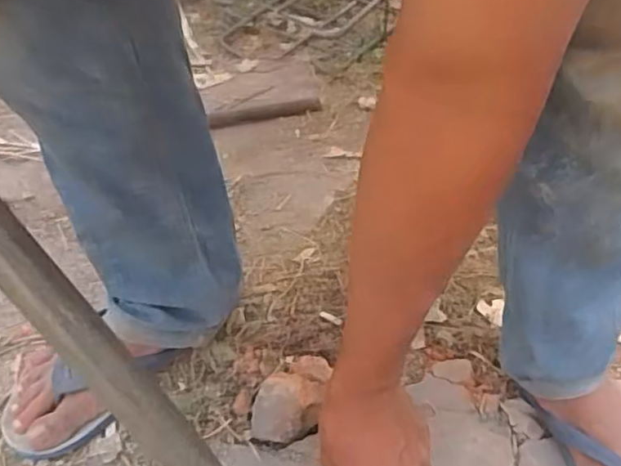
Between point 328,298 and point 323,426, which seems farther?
point 328,298

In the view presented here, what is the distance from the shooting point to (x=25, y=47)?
1.523 ft

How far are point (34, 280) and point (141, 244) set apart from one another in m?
0.286

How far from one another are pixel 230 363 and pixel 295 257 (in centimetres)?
17.9

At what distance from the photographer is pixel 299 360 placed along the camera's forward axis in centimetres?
66.3

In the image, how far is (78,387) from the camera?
2.017 feet

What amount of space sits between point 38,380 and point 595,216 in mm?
526

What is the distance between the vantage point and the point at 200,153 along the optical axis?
583 mm

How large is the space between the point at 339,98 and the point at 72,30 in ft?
2.129

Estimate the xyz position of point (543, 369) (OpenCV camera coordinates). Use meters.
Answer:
(0.219, 0.128, 0.551)

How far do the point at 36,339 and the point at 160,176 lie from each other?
283 millimetres

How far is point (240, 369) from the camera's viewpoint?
660 millimetres

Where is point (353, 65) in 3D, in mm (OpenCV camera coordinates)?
(82, -278, 1113)

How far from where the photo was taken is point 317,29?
1.217 metres

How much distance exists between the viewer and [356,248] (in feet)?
1.276

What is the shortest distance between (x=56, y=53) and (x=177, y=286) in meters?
0.274

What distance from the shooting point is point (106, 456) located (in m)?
0.591

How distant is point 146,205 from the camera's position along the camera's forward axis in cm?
55.3

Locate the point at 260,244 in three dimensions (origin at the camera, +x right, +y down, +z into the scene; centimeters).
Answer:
(-5.8, 1.9, 81.4)
